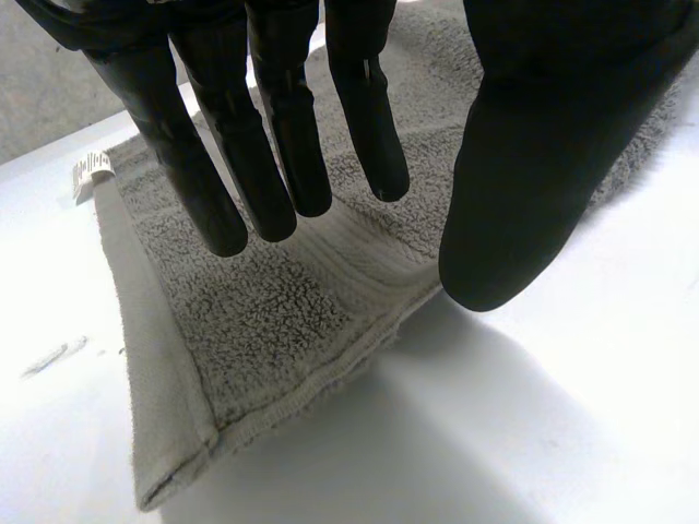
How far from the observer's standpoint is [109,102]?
0.63 metres

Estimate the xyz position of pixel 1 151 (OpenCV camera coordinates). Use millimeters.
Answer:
(-482, -158, 587)

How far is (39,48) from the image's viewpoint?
0.57 meters

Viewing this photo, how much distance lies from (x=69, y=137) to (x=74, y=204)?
35.8 centimetres

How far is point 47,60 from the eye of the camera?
1.891 feet

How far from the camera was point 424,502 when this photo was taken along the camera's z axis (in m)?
0.12

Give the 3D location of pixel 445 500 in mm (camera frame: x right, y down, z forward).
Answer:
(25, 63, 115)

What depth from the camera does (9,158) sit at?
592mm

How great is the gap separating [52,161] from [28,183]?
3.14 inches

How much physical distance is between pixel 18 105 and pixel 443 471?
718 millimetres

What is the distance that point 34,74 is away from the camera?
57.5 cm

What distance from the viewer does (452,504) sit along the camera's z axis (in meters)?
0.11

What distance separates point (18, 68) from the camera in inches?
22.20

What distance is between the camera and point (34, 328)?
0.21m

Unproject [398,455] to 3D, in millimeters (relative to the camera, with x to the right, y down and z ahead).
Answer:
(14, 56, 126)
